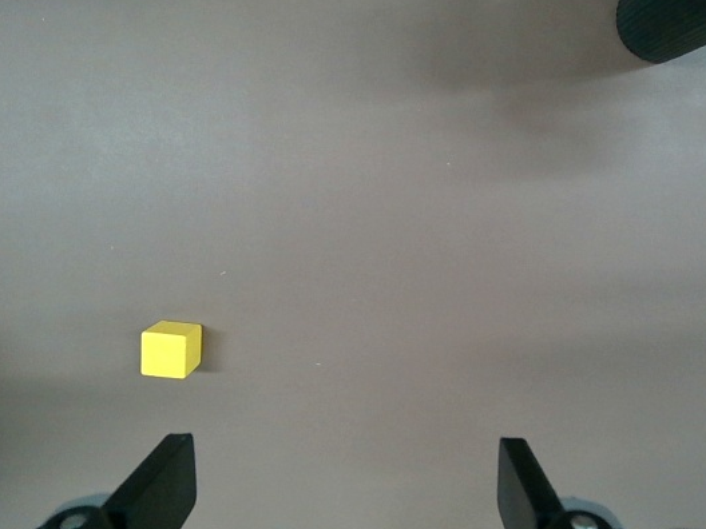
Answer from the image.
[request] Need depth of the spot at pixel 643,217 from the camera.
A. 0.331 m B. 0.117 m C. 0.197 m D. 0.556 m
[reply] D.
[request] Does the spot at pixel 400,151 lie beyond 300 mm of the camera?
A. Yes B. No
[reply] A.
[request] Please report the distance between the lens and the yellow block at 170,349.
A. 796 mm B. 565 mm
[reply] B.
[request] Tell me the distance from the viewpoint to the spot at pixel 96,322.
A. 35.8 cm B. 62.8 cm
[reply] B.
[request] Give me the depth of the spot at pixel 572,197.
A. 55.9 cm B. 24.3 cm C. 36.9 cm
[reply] A.
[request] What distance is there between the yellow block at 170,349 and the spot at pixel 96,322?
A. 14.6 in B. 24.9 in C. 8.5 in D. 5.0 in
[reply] D.
